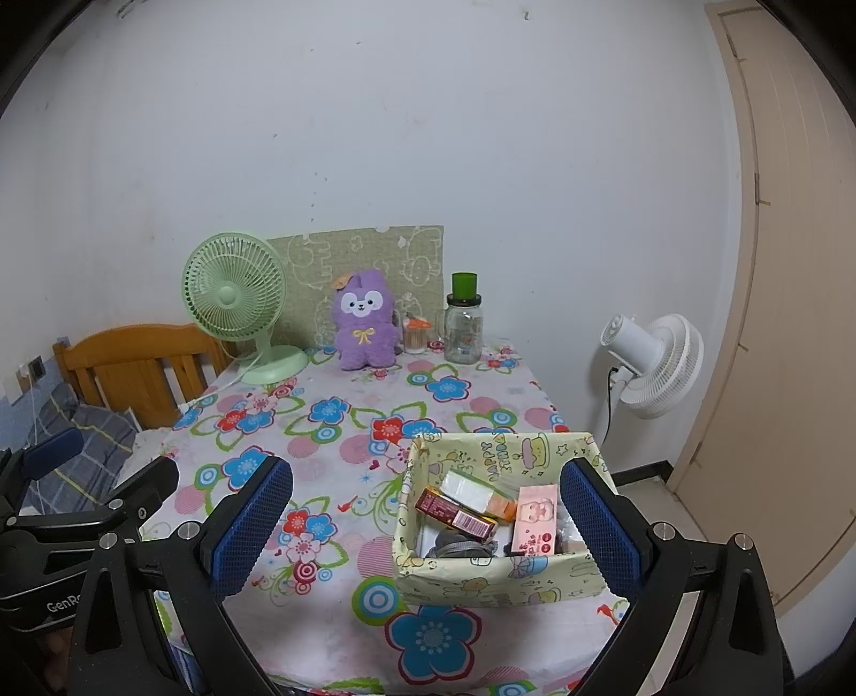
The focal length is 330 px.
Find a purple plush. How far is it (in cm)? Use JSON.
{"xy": [367, 334], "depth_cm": 66.5}
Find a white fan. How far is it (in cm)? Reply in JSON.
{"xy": [661, 356], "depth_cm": 65.6}
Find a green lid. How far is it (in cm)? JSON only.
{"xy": [461, 281], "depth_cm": 63.1}
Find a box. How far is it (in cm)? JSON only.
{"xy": [503, 460], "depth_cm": 33.8}
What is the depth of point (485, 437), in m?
0.330
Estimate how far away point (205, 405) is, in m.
0.561
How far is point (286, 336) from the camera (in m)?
0.790
